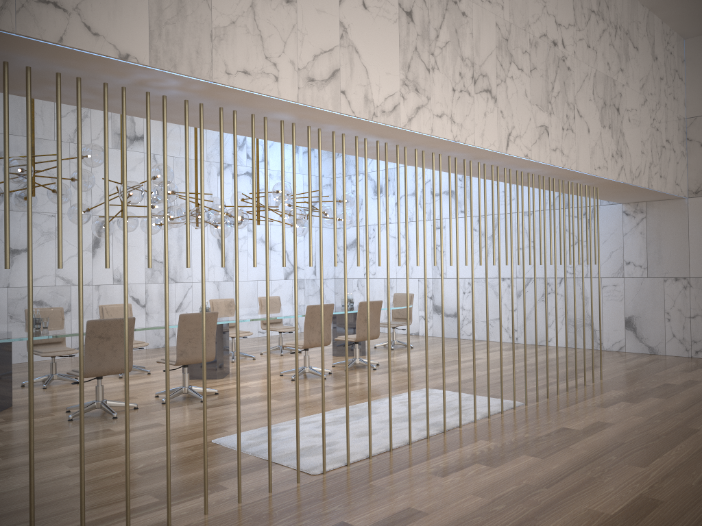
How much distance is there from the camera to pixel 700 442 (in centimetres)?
494

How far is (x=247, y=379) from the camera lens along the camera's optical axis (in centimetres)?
812

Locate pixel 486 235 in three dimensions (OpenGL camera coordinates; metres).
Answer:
(1.30, 0.26, -5.85)

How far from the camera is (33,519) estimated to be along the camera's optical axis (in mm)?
2929

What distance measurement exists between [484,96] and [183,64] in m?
2.99

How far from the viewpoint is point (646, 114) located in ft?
27.1

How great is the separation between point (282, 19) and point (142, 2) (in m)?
0.93

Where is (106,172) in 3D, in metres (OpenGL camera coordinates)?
(-1.29, 0.48, -3.22)

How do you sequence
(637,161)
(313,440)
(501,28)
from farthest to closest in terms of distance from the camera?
1. (637,161)
2. (501,28)
3. (313,440)

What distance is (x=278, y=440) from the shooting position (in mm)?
5092

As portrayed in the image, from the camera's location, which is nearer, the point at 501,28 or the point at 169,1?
the point at 169,1

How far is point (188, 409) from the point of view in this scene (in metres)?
6.41

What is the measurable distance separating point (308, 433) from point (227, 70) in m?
3.18

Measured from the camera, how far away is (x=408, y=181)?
13459 millimetres

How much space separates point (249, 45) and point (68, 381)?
611 centimetres

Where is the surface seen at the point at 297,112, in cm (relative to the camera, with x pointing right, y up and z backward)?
(-36, 101, -407)

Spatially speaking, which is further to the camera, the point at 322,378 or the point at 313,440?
the point at 313,440

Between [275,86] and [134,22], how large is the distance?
907 mm

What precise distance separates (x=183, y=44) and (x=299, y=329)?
1136 cm

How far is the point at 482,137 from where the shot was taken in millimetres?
5336

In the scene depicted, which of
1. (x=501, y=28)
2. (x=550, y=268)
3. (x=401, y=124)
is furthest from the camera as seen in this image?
(x=550, y=268)

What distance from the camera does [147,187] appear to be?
3.39 meters
